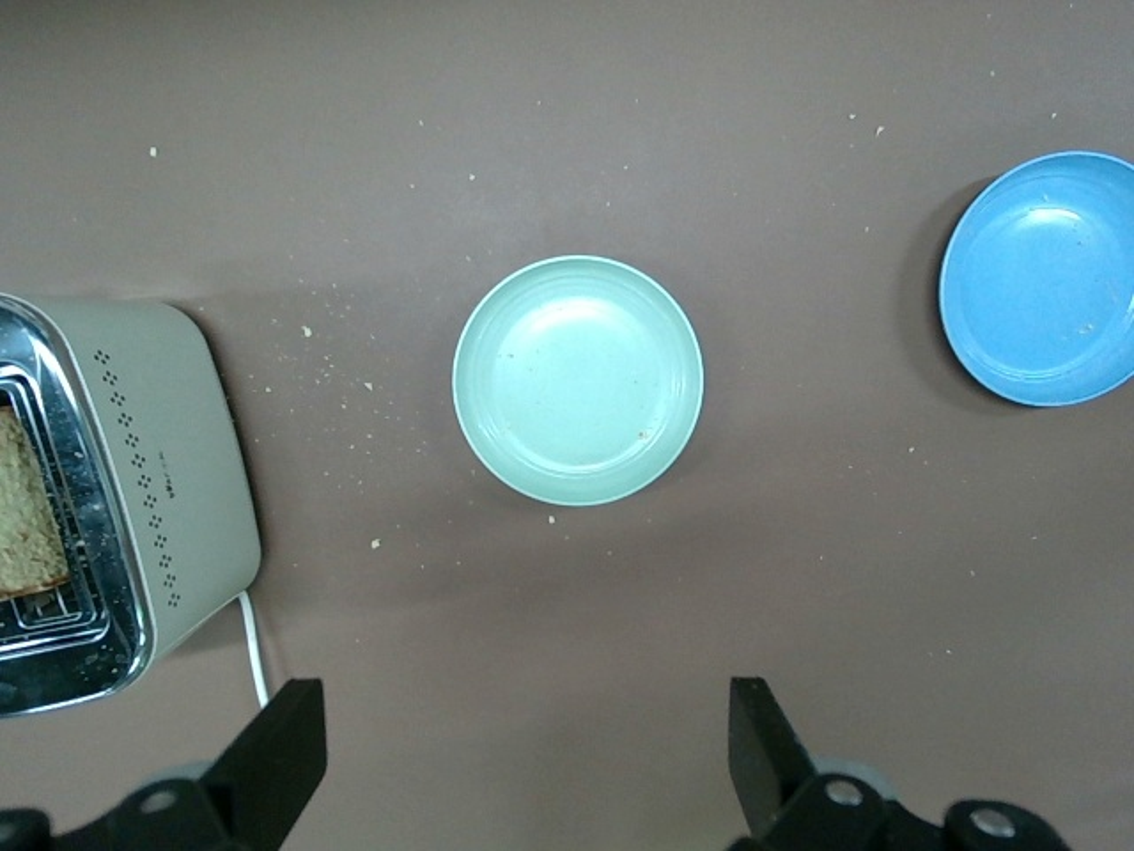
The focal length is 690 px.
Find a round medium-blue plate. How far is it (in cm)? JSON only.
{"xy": [1042, 279], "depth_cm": 54.9}
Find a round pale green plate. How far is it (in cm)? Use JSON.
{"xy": [578, 382], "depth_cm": 55.9}
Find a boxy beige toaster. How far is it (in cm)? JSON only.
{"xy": [151, 479], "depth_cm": 42.7}
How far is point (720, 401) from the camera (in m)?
0.569
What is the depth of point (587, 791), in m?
0.623
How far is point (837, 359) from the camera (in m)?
0.564
